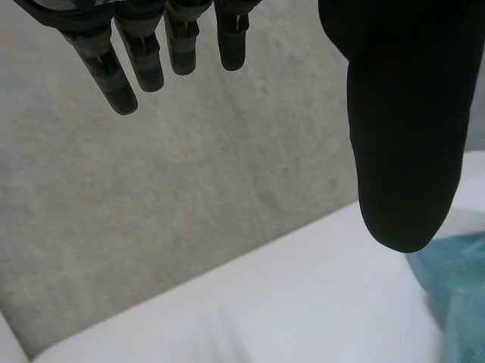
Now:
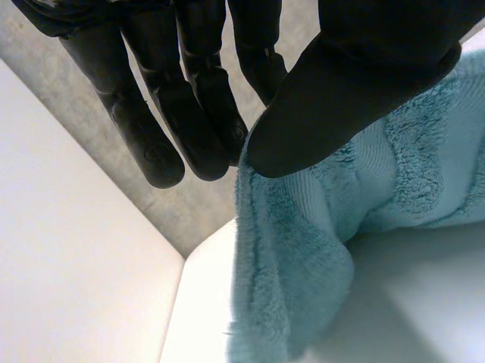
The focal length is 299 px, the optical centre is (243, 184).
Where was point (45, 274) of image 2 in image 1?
out of view
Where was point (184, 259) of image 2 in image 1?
[29, 358]
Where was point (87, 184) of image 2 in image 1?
out of view
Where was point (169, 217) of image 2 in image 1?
[28, 310]
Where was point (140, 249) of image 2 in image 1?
out of view
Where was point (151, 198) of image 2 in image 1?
[15, 287]
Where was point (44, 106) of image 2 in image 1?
out of view
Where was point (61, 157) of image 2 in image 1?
out of view
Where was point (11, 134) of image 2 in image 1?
out of view
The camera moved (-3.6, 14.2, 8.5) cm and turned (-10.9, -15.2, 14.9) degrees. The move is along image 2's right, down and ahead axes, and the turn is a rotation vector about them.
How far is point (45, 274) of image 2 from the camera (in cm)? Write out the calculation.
Same point in image 1: out of view, so can't triangulate
Estimated depth ≈ 33.9 cm
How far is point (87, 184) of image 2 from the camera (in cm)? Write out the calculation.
Same point in image 1: out of view, so can't triangulate
Estimated depth ≈ 52.4 cm
